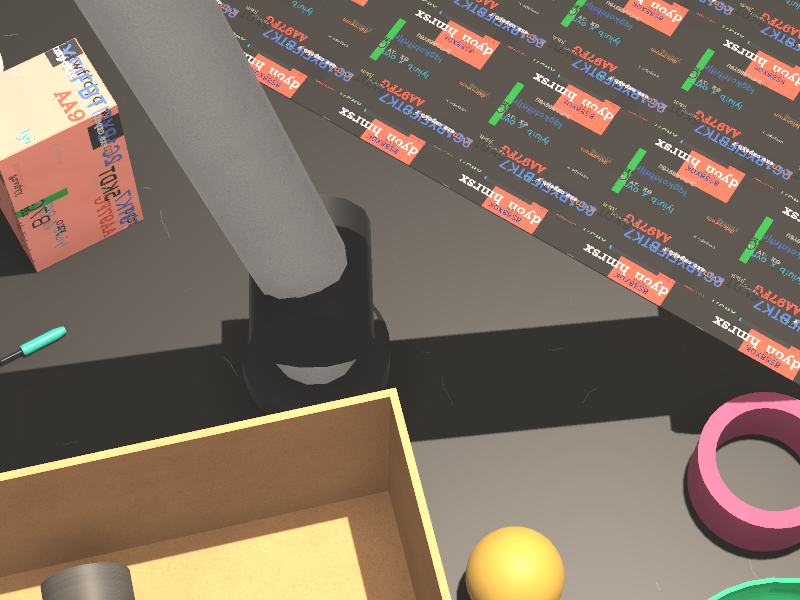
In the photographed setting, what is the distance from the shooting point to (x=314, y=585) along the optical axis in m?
1.260

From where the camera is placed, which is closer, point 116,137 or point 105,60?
point 116,137

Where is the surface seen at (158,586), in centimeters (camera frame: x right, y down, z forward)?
(-16.6, 19.7, 125.8)

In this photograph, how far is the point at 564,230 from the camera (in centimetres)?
224.6

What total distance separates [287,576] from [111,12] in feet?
1.652

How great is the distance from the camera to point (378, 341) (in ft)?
4.289

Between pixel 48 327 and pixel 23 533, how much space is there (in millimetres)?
200

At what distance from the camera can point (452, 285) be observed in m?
1.367

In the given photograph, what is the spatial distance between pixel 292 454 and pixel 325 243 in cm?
14.4

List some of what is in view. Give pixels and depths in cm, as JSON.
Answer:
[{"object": "plug", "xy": [36, 343], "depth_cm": 133.4}]

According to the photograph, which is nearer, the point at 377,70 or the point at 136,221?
the point at 136,221

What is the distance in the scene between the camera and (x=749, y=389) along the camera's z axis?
133.2cm

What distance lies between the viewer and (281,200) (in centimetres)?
107.3

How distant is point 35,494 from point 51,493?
10mm

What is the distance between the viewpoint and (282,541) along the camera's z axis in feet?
4.178

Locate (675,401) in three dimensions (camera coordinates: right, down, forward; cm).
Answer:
(20.0, 7.4, 132.7)

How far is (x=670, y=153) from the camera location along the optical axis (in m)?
2.297
